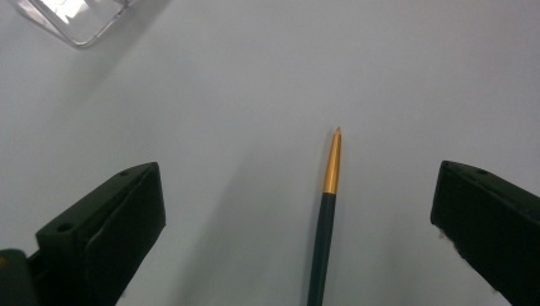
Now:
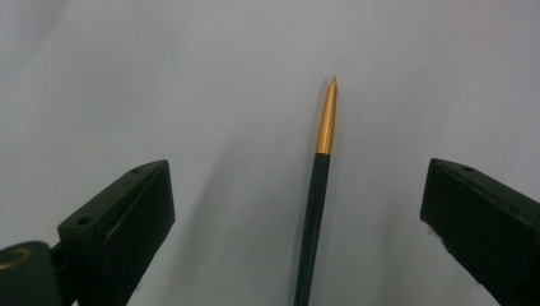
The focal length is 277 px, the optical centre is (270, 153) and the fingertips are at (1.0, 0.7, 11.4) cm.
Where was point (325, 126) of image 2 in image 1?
[331, 169]
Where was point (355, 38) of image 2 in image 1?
[357, 95]
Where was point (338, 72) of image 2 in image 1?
[342, 122]
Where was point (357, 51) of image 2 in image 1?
[358, 106]
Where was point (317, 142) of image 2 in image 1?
[324, 183]
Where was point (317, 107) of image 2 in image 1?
[324, 151]
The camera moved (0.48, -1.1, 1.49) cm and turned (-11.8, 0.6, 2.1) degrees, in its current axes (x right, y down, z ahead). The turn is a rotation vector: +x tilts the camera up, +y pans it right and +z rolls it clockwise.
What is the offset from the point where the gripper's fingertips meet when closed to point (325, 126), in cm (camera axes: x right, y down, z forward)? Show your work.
Same point in image 1: (331, 169)
Lens distortion: small
Without the rotation = (331, 169) rotated by (11.8, -0.6, -2.1) degrees = (328, 109)
Parallax in y = 109 - 126 = -17 px
Pixels from centre = 109 - 153 = -44 px
Depth = (focal length * move down - pixels from centre * move ahead) / parallax = (277 * (-1.1) - (-44) * 1.49) / (-17) = (-304.7 - (-65.56)) / (-17) = -239.14 / (-17) = 14.1 cm
Right of the camera = (x - centre x) * depth / focal length = (325 - 270) * 14.1 / 277 = 2.8 cm
Down from the camera = (y - centre y) * depth / focal length = (126 - 153) * 14.1 / 277 = -1.4 cm
Offset = (right, down, depth) - fingertips = (2.8, -1.4, 14.1) - (1.0, 0.7, 11.4) = (1.8, -2.1, 2.7) cm
If I closed now, would that point be between the fingertips? no
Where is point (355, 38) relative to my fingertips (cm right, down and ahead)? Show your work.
Same point in image 1: (357, 95)
Lens distortion: small
Without the rotation = (357, 95) rotated by (11.8, -0.6, -2.1) degrees = (356, 29)
Parallax in y = 29 - 38 = -9 px, too small to triangulate
Depth by eye ≈ 14.9 cm
Right of the camera = (x - centre x) * depth / focal length = (355 - 270) * 14.9 / 277 = 4.6 cm
Down from the camera = (y - centre y) * depth / focal length = (38 - 153) * 14.9 / 277 = -6.2 cm
Offset = (right, down, depth) - fingertips = (4.6, -6.2, 14.9) - (1.0, 0.7, 11.4) = (3.6, -6.9, 3.5) cm
If I closed now, would that point be between the fingertips? no
